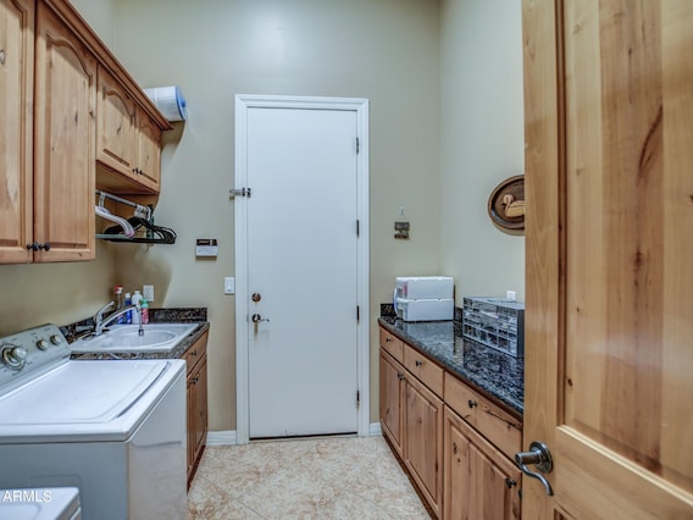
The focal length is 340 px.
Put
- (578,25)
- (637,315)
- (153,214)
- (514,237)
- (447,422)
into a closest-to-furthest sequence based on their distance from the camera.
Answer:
(637,315) → (578,25) → (447,422) → (514,237) → (153,214)

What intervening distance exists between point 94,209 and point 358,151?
1.69 m

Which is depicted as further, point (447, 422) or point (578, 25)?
point (447, 422)

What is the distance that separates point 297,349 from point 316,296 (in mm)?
418

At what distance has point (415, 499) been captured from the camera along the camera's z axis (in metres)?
1.89

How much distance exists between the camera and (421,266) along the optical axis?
8.75 feet

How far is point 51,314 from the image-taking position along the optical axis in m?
1.81

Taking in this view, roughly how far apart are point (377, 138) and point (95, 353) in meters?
2.21

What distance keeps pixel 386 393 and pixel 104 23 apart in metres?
3.16

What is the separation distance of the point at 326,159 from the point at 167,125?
112cm

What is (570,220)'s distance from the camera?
2.24ft

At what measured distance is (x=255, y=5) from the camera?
251 centimetres

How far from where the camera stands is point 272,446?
2.43 m

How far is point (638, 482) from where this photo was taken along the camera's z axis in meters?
0.53

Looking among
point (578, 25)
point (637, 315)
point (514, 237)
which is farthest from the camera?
point (514, 237)

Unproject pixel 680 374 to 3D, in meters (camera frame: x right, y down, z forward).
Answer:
(0.49, 0.17, 0.49)

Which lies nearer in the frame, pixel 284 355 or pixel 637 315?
pixel 637 315

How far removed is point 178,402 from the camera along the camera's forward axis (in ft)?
4.83

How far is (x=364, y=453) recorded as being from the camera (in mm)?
2337

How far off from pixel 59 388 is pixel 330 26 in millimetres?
2748

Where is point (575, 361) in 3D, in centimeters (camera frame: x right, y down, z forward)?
(46, 20, 67)

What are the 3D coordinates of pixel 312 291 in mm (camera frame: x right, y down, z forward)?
(-246, 231, 2533)

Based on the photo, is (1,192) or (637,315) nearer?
(637,315)
